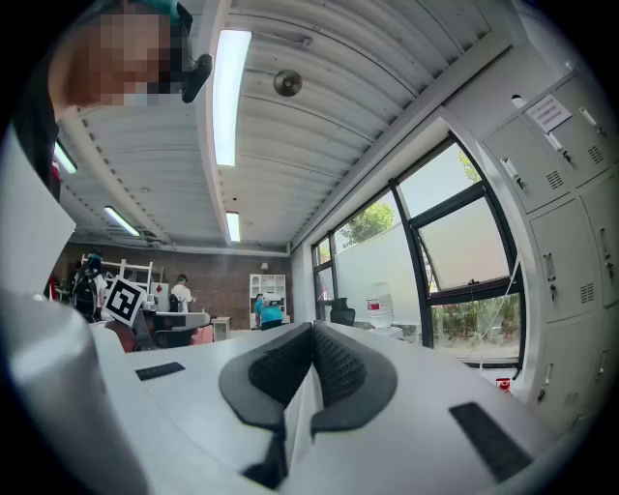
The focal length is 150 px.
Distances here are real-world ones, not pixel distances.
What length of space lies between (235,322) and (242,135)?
15.089 feet

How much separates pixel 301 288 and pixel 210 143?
3.809 m

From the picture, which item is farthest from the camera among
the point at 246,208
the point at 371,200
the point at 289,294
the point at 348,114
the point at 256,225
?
the point at 289,294

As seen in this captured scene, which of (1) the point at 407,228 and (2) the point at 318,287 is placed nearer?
(1) the point at 407,228

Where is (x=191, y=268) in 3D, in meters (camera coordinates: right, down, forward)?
(-3.750, 0.630, 3.798)

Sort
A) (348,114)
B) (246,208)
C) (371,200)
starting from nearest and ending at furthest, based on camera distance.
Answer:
1. (348,114)
2. (371,200)
3. (246,208)

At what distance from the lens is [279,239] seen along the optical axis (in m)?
4.517

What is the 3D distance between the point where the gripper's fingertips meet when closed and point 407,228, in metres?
1.882

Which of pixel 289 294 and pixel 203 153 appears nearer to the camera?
pixel 203 153

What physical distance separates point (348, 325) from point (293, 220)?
102.87 inches

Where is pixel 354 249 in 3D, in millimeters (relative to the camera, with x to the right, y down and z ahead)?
(810, 33, 2643)

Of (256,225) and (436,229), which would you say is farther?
(256,225)

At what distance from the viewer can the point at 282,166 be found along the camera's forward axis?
1.983 metres

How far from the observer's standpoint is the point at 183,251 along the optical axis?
12.434 feet

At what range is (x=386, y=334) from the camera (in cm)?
114.2

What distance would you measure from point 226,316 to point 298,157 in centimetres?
453.9

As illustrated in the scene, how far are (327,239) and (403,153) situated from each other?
258.3 cm

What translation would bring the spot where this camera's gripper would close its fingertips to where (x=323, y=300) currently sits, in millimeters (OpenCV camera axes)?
(341, 1319, 3603)

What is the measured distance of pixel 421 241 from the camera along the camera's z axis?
1.475 meters

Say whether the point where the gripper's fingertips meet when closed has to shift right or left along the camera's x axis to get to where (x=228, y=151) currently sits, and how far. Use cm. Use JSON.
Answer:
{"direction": "left", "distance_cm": 82.9}

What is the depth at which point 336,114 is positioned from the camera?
130.2 cm

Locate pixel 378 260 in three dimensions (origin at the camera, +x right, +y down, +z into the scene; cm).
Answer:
(103.7, 19.0, 210.9)

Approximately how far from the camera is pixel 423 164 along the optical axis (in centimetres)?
143.4

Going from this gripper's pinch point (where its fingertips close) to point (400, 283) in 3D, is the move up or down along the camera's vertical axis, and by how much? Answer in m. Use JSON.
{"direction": "down", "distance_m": 0.417}

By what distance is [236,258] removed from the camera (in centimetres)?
440.5

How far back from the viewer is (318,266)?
3925 millimetres

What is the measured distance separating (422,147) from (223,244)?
17.143ft
